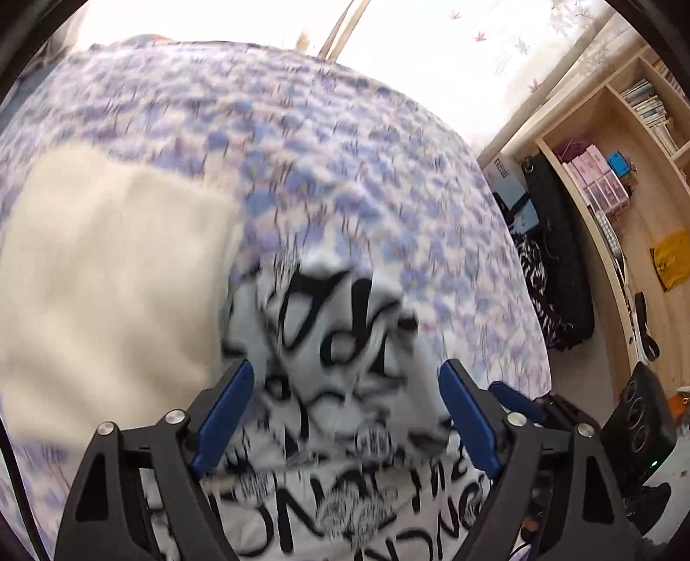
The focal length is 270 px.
Query: I want to know how far the spot at [207, 176] is from the spot at [512, 322]. (in centimetres)
Result: approximately 62.6 cm
Query: Report the point-to-point distance between the black bag at [561, 265] and the spot at [347, 160]. (in centimetres)
Not visible? Then just say skip.
Result: approximately 90.8 cm
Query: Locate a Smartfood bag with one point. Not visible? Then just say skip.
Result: skip
